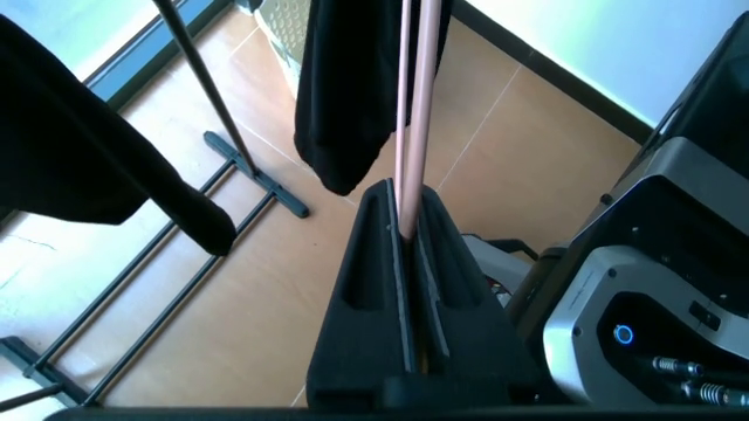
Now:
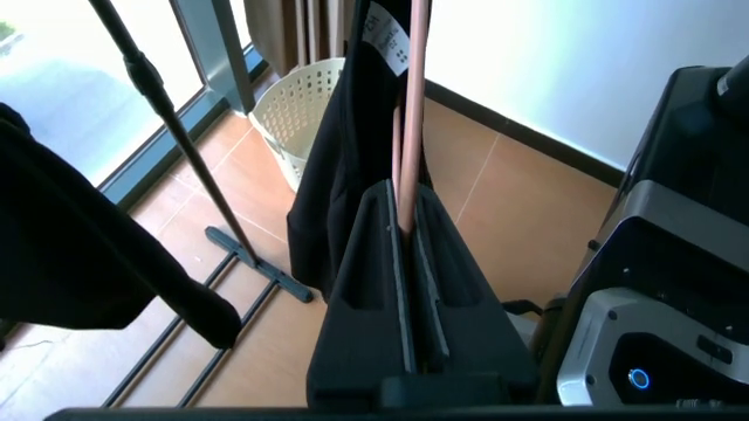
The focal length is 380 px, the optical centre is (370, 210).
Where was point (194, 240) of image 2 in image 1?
[192, 143]
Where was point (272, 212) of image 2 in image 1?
[273, 122]
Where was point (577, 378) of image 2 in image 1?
[565, 327]
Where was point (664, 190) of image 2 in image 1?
[694, 148]
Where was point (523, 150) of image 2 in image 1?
[544, 85]
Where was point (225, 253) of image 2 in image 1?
[223, 160]
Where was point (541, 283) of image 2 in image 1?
[535, 225]
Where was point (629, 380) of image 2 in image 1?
[613, 335]
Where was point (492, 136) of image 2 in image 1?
[513, 66]
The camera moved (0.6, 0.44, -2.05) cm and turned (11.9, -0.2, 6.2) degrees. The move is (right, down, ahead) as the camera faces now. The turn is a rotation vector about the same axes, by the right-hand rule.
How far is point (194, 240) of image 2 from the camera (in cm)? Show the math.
Same point in image 1: (192, 143)
Lens distortion: small
Corrected for the turn = (192, 143) rotated by (-11.9, 0.2, -6.2) degrees = (193, 242)
Disparity in y = 242 - 240 = 2 px, too small to triangulate
Depth by eye ≈ 124.5 cm
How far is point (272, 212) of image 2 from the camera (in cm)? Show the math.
Same point in image 1: (273, 122)
Lens distortion: small
Corrected for the turn = (273, 122) rotated by (-11.9, 0.2, -6.2) degrees = (272, 213)
Disparity in y = 213 - 212 = 1 px, too small to triangulate
Depth by eye ≈ 131.1 cm
